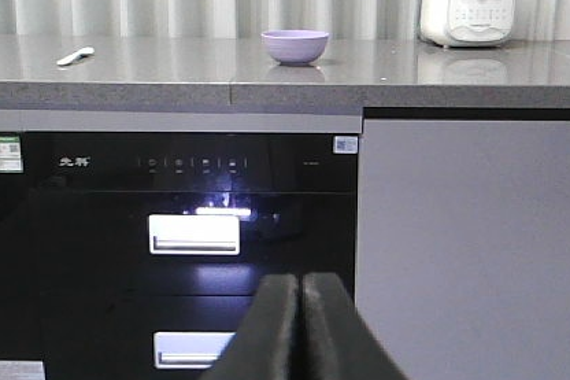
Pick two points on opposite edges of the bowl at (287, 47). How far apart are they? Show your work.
Physical span ≈ 11.8 cm
Edges: (265, 47), (325, 47)
Apparent span = 325 − 265 = 60 px
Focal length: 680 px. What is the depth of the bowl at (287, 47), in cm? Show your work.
Depth = focal length × physical span / apparent span = 680 × 11.8 / 60 = 133.7 cm
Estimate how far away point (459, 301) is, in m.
1.242
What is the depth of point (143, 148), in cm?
116.8
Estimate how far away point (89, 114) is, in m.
1.159
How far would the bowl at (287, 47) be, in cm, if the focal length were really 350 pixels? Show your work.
Depth = focal length × physical span / apparent span = 350 × 11.8 / 60 = 68.8 cm
